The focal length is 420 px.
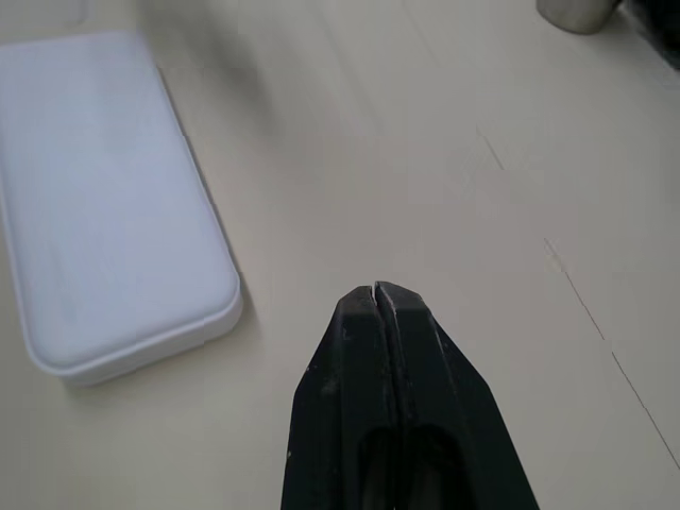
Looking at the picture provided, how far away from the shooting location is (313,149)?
10.46 inches

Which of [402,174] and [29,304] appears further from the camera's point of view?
[402,174]

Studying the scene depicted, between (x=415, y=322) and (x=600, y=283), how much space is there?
0.792 feet

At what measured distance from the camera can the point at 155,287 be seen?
206 mm

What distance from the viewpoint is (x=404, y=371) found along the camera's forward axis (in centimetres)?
6.5

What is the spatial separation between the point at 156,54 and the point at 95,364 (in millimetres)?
209

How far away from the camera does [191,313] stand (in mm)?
202

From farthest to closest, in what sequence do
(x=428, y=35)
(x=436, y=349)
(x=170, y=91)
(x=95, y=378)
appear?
(x=428, y=35) > (x=170, y=91) > (x=95, y=378) > (x=436, y=349)

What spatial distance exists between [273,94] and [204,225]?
112 mm

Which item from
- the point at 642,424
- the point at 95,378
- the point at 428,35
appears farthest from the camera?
the point at 428,35

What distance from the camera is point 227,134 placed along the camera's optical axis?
10.19 inches

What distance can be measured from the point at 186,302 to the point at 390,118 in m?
0.184

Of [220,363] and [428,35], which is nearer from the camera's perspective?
[220,363]

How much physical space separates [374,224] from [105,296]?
14.7 cm

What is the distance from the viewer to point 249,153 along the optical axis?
25.5cm

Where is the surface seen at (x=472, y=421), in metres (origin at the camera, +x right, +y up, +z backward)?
(0.020, -0.024, -0.060)

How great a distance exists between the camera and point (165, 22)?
297 millimetres

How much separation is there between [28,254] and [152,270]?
6.0 cm

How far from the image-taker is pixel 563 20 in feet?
1.252

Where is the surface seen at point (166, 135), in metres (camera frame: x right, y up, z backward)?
(-0.101, 0.072, -0.248)

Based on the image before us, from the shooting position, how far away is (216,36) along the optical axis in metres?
0.298

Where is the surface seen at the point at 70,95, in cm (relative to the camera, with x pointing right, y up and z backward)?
(-16.1, 9.8, -25.1)

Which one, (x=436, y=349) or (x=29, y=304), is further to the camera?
(x=29, y=304)
